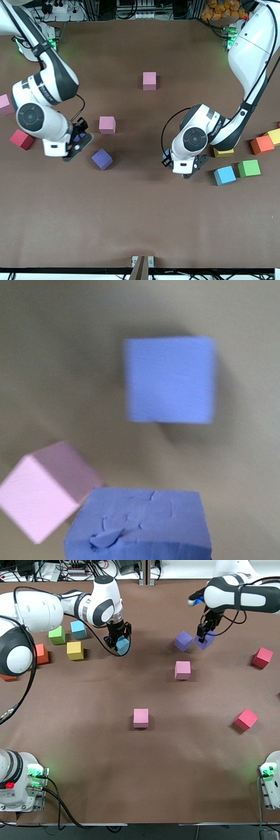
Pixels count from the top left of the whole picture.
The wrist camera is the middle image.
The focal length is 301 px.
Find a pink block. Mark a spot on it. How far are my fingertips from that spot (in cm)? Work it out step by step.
Where the fingertips would meet: pixel (142, 557), depth ≈ 16.4 cm
Pink block: pixel (43, 490), depth ≈ 25.2 cm
Ahead = object depth − fingertip depth = 25.2 − 16.4 = 8.8 cm
Right of the fingertips ≈ -8.9 cm
Down from the fingertips ≈ -2.5 cm
Straight-line distance = √(ahead² + right² + down²) = √(8.8² + (-8.9)² + (-2.5)²) = 12.8 cm
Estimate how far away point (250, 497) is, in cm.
27.9
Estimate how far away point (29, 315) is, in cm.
28.5
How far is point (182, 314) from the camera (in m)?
0.257
